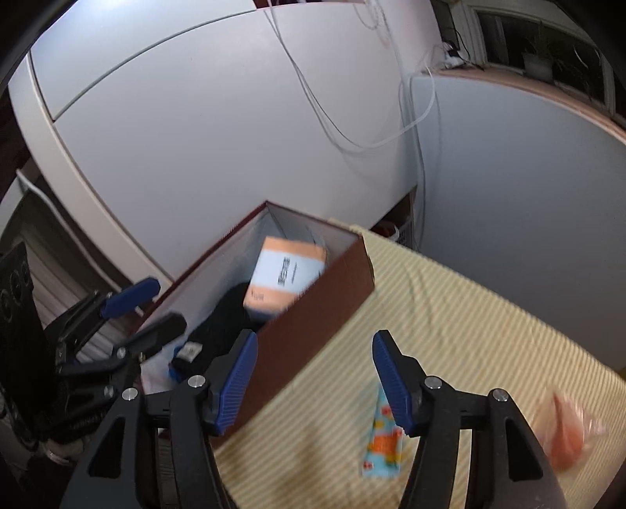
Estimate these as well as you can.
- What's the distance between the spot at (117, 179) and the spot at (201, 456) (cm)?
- 30.6 centimeters
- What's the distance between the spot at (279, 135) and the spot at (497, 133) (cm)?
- 44.1 centimeters
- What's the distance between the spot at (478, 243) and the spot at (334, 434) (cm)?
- 62.9 centimeters
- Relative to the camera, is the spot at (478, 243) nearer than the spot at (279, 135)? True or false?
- False
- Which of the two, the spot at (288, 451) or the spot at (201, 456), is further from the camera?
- The spot at (288, 451)
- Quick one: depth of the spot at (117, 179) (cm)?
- 20.3 centimeters
